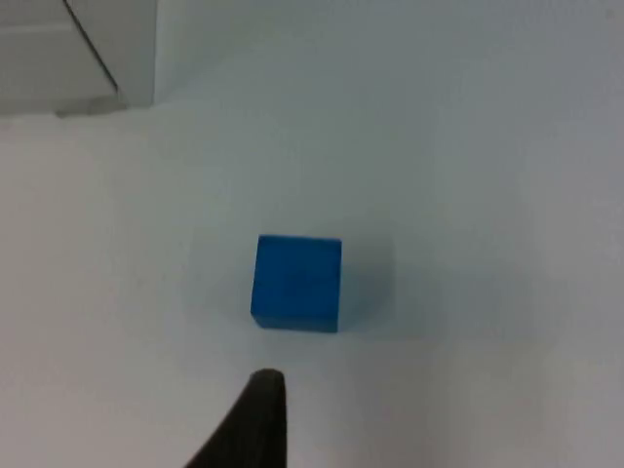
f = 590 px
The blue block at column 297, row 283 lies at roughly 341 millimetres from the camera.
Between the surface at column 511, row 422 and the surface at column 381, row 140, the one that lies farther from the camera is the surface at column 381, row 140.
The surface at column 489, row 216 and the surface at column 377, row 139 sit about 96 millimetres from each other.
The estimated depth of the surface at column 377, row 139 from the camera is 431 millimetres.
